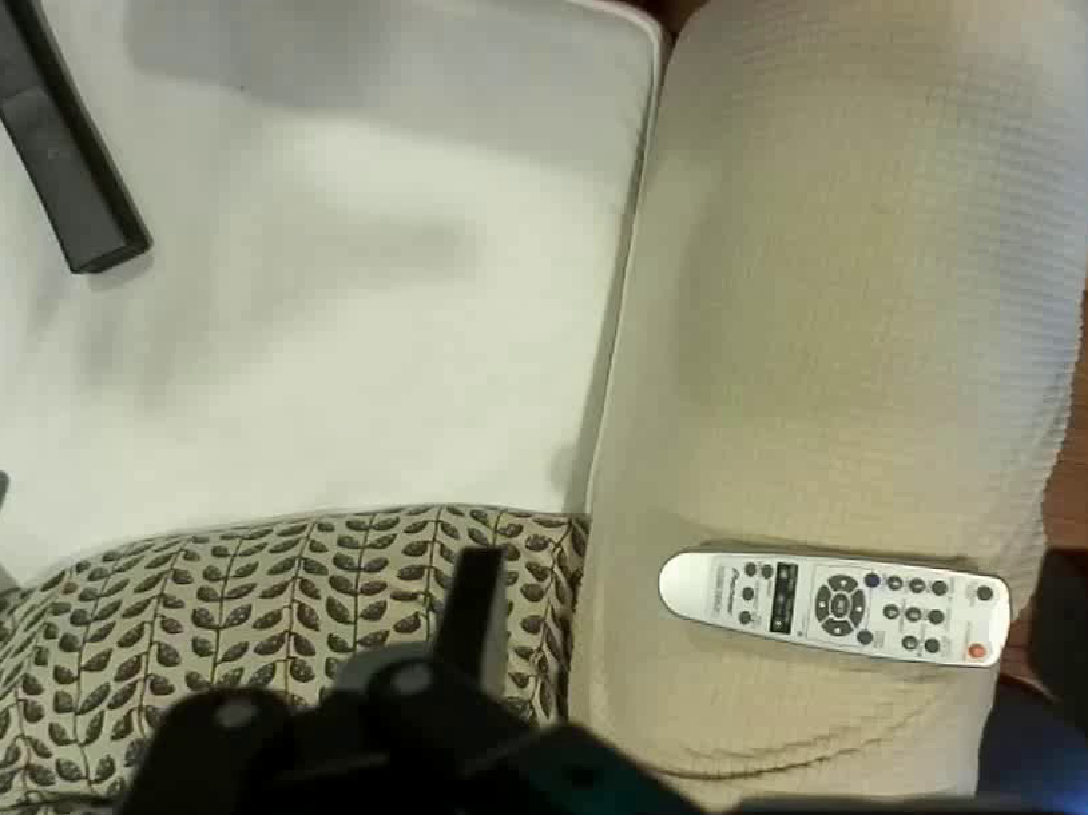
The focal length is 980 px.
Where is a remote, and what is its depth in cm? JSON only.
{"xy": [860, 605], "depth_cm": 47.0}
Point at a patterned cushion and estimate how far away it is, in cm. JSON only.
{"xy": [235, 605], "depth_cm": 61.5}
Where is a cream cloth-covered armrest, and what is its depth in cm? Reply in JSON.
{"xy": [884, 142], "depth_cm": 47.5}
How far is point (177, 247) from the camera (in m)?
0.671
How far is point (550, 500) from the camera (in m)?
0.703
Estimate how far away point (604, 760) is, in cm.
9.3
